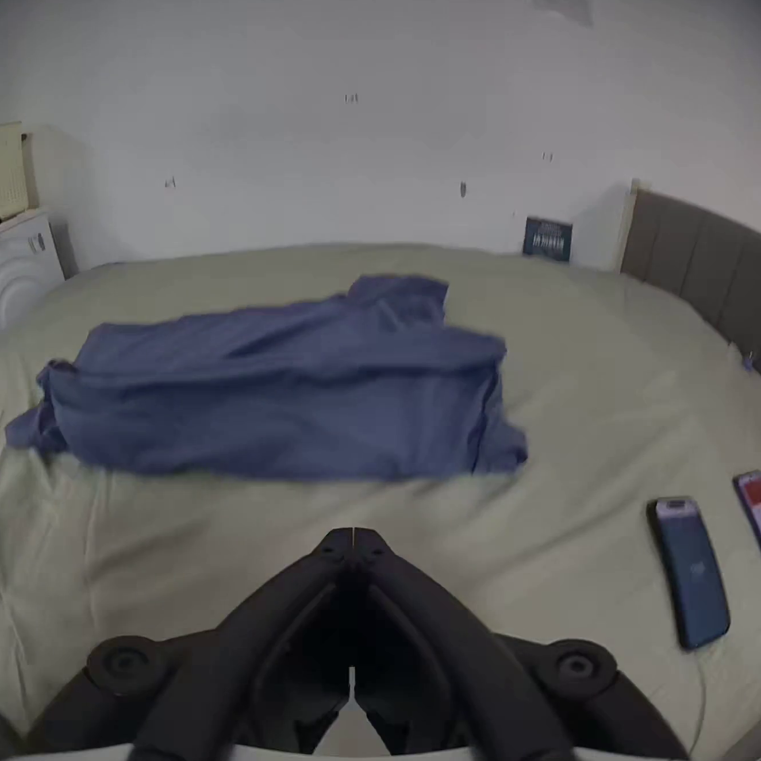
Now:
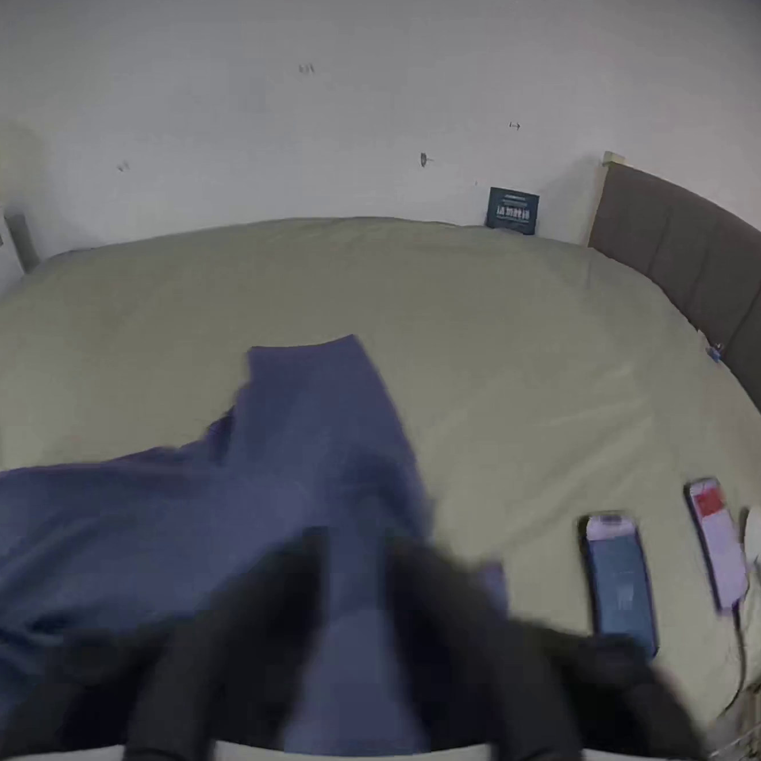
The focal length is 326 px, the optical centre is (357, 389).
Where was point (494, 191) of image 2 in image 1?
[530, 221]
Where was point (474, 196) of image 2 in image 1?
[511, 226]
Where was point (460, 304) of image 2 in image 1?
[511, 318]
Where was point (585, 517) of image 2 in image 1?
[653, 502]
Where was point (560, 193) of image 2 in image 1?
[592, 222]
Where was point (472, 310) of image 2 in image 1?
[522, 323]
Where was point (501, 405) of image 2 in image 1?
[561, 404]
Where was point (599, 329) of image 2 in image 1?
[639, 342]
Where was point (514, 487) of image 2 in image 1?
[583, 475]
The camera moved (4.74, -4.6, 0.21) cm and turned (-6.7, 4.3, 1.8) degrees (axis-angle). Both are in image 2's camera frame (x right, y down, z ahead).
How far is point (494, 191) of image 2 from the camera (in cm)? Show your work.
In image 1: (530, 221)
Lens distortion: too large to triangulate
Estimated depth ~ 84.3 cm
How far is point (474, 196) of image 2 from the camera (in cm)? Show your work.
In image 1: (511, 226)
Lens distortion: too large to triangulate
Estimated depth ~ 86.2 cm
